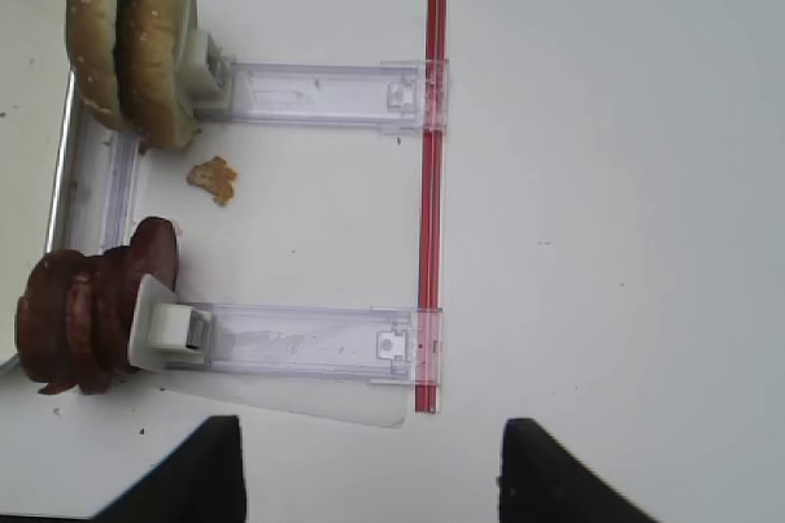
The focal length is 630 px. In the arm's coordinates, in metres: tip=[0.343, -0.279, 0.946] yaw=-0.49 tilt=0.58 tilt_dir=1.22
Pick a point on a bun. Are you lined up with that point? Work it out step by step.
Bun: pixel (91, 18)
Going straight down, the gripper lands at: (402, 437)
Gap right in the image ≈ -0.119 m
Gap up in the image ≈ 0.162 m
Image right, in the arm's axes = (cos(yaw), sin(yaw)) = (cos(-0.49), sin(-0.49)) = (0.882, -0.471)
Image up, in the arm's axes = (-sin(yaw), cos(yaw)) = (0.471, 0.882)
Move = gap right · image right + gap up · image up = -0.119 · (0.882, -0.471) + 0.162 · (0.471, 0.882) = (-0.029, 0.199) m
Goal = tip + move = (0.343, -0.279) + (-0.029, 0.199) = (0.314, -0.080) m
Distance to move = √((-0.029)² + 0.199²) = 0.201 m
Lined up (within 0.02 m)? 0.201 ≥ 0.02, so no
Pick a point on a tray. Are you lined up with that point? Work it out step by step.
Tray: pixel (13, 83)
Going straight down, the gripper lands at: (402, 437)
Gap right in the image ≈ -0.212 m
Gap up in the image ≈ 0.186 m
Image right, in the arm's axes = (cos(yaw), sin(yaw)) = (cos(-0.49), sin(-0.49)) = (0.882, -0.471)
Image up, in the arm's axes = (-sin(yaw), cos(yaw)) = (0.471, 0.882)
Move = gap right · image right + gap up · image up = -0.212 · (0.882, -0.471) + 0.186 · (0.471, 0.882) = (-0.099, 0.264) m
Goal = tip + move = (0.343, -0.279) + (-0.099, 0.264) = (0.244, -0.015) m
Distance to move = √((-0.099)² + 0.264²) = 0.282 m
Lined up (within 0.02 m)? 0.282 ≥ 0.02, so no
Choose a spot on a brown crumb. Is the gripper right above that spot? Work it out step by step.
Brown crumb: pixel (212, 175)
Going straight down, the gripper lands at: (402, 437)
Gap right in the image ≈ -0.100 m
Gap up in the image ≈ 0.134 m
Image right, in the arm's axes = (cos(yaw), sin(yaw)) = (cos(-0.49), sin(-0.49)) = (0.882, -0.471)
Image up, in the arm's axes = (-sin(yaw), cos(yaw)) = (0.471, 0.882)
Move = gap right · image right + gap up · image up = -0.100 · (0.882, -0.471) + 0.134 · (0.471, 0.882) = (-0.025, 0.165) m
Goal = tip + move = (0.343, -0.279) + (-0.025, 0.165) = (0.318, -0.114) m
Distance to move = √((-0.025)² + 0.165²) = 0.167 m
Lined up (within 0.02 m)? 0.167 ≥ 0.02, so no
